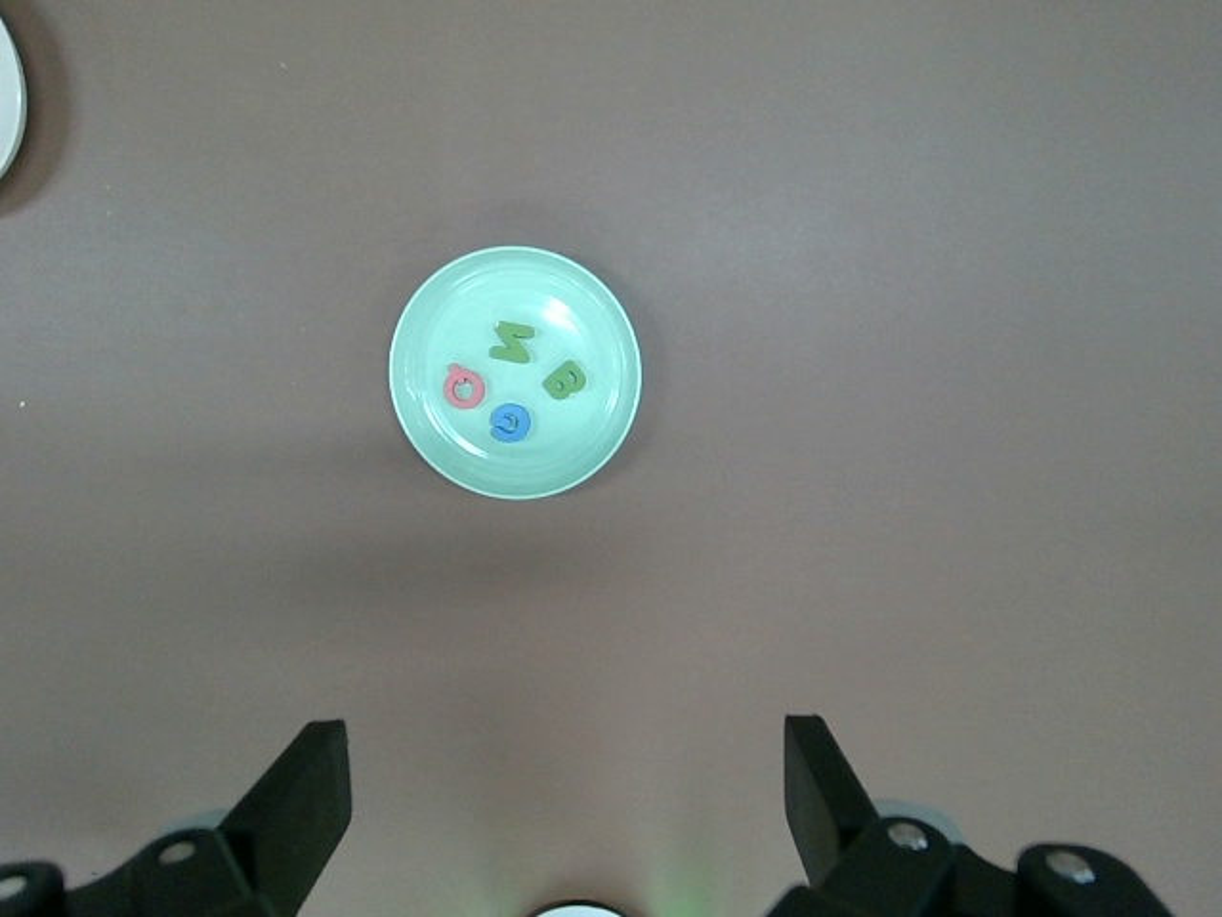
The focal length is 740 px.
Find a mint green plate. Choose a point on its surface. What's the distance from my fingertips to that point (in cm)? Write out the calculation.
Where the fingertips would meet: pixel (566, 730), depth ≈ 16.4 cm
Mint green plate: pixel (516, 354), depth ≈ 59.9 cm
Ahead = object depth - fingertip depth = 59.9 - 16.4 = 43.5 cm
Right of the fingertips ≈ -6.9 cm
Down from the fingertips ≈ -14.6 cm
Total distance = sqrt(ahead^2 + right^2 + down^2) = sqrt(43.5^2 + (-6.9)^2 + (-14.6)^2) = 46.4 cm
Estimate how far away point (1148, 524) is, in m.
0.620
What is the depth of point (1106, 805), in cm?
66.8
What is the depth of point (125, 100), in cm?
57.1
